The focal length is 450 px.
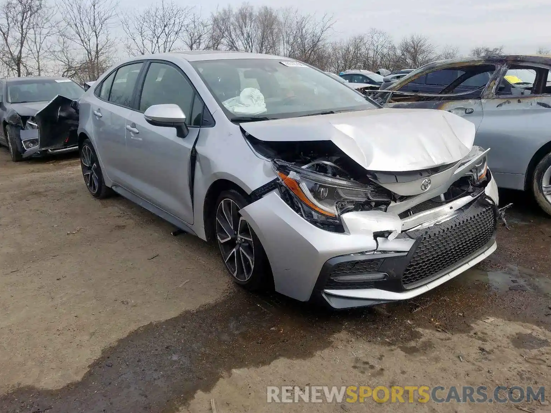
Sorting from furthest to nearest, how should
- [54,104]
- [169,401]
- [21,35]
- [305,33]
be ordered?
[305,33] → [21,35] → [54,104] → [169,401]

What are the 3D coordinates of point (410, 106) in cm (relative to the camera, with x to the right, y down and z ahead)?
(160, -119, 528)

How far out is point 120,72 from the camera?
4.79 m

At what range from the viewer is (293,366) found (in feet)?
7.90

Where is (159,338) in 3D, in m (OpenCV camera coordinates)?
(-0.71, 0.81, 2.73)

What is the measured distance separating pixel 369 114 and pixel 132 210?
10.3 feet

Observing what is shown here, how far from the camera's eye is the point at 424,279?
2697 millimetres

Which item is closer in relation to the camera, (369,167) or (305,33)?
(369,167)

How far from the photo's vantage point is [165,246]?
4133mm

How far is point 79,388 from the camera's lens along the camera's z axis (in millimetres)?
2323

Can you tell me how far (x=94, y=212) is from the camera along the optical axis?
5201mm

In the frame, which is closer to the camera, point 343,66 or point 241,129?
point 241,129

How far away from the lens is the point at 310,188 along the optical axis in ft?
8.26

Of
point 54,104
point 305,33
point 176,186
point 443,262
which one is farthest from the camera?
point 305,33

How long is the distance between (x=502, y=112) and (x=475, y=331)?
269cm

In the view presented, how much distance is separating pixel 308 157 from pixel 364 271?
0.78 m

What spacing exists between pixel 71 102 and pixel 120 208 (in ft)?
7.31

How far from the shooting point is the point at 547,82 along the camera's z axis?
4473 mm

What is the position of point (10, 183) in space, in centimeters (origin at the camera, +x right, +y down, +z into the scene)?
(-412, -36, 692)

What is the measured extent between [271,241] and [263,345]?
0.61 m

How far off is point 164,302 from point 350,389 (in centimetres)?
151

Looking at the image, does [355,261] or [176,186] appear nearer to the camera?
[355,261]

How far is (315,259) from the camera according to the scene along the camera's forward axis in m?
2.47
